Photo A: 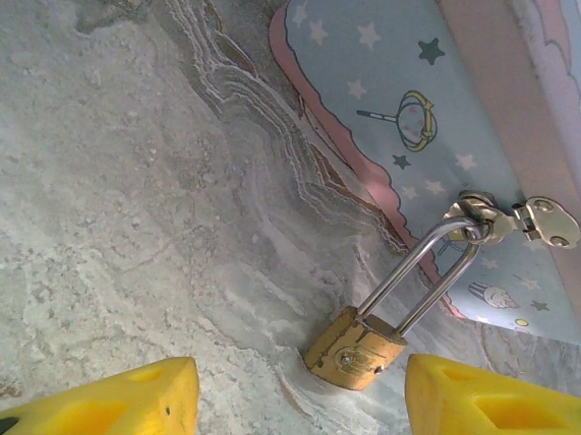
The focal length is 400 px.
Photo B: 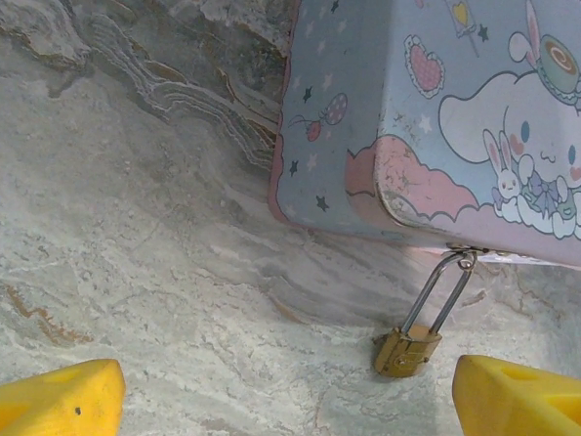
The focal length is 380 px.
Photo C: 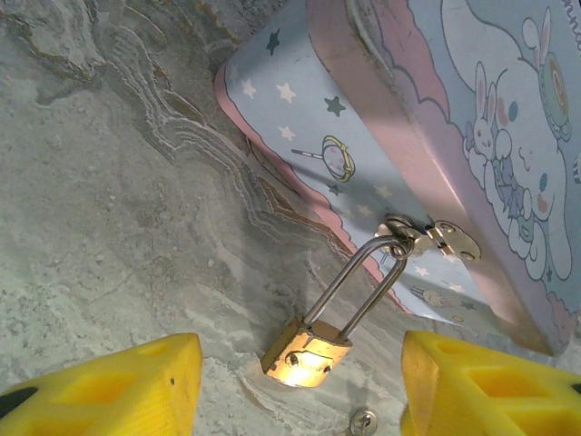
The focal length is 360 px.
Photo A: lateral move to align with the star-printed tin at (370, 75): 2.0 centimetres right
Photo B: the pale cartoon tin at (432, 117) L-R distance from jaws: 4.6 centimetres right
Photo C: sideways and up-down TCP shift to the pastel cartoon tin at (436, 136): 3.5 centimetres right and 5.1 centimetres up
